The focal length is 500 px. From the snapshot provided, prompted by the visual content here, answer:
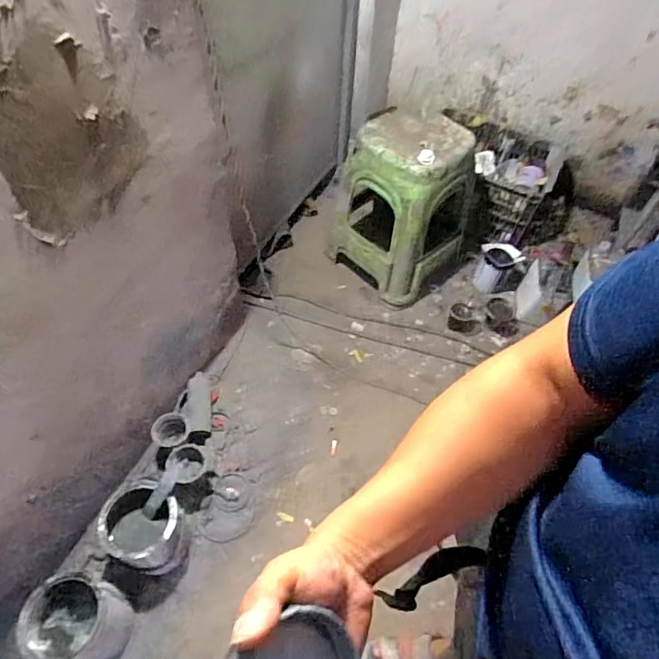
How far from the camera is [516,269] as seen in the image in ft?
6.036

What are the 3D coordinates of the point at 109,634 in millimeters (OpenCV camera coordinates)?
(-484, 670, 1101)

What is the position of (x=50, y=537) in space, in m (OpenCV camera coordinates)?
(-0.622, 0.464, 1.115)

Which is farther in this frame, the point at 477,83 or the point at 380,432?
the point at 477,83

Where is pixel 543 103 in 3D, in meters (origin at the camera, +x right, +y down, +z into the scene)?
(0.847, -0.894, 1.979)

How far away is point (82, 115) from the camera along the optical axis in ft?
2.425

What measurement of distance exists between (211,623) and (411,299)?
1.156m

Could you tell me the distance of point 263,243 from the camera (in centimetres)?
184.2

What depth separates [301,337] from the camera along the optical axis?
5.445ft

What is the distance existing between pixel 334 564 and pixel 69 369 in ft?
2.873

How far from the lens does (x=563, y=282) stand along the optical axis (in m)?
1.666

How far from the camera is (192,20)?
844mm

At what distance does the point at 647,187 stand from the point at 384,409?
1.341 meters

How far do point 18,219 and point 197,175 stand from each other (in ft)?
1.398

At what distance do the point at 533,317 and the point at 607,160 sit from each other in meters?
0.788

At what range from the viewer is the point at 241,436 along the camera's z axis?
144.5 centimetres

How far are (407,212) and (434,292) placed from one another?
1.412 ft

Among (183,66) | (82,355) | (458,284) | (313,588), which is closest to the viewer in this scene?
(313,588)

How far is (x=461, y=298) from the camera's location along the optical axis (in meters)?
1.839

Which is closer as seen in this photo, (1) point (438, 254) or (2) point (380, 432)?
(2) point (380, 432)

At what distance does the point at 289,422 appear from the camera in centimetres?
149.3

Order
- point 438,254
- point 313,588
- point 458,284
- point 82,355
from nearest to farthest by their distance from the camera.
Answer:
point 313,588 → point 82,355 → point 438,254 → point 458,284
